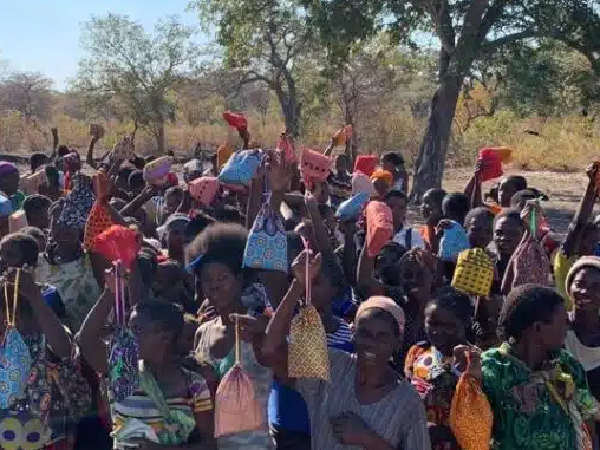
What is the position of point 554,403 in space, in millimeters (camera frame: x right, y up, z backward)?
(830, -586, -2932)

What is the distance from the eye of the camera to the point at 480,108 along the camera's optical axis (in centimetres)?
2900

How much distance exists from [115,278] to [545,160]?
70.7 ft

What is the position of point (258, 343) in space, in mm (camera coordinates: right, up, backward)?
(-146, -407, -2985)

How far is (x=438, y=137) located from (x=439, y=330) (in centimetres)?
1420

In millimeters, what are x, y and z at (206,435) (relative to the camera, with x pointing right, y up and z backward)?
(-321, -717, -2936)

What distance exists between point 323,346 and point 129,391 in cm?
68

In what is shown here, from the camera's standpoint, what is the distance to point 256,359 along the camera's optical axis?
301 centimetres

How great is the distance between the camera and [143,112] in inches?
1100

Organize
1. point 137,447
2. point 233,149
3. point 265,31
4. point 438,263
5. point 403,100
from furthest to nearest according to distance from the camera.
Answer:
point 403,100 > point 265,31 > point 233,149 > point 438,263 > point 137,447

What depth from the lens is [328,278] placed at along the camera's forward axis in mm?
3259

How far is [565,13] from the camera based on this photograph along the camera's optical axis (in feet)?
53.4

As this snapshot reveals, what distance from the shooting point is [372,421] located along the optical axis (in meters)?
2.89

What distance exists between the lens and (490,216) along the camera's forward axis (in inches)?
212

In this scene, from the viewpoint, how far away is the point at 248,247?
3.06m

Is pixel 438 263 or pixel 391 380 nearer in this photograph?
pixel 391 380

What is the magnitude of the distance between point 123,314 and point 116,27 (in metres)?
26.2

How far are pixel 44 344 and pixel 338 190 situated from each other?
4416 millimetres

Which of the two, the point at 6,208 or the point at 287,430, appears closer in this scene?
the point at 287,430

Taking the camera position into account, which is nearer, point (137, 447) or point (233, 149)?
point (137, 447)

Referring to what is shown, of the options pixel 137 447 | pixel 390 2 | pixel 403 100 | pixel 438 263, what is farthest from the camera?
pixel 403 100

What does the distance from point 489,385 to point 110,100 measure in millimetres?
26621

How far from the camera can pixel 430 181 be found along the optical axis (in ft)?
56.4
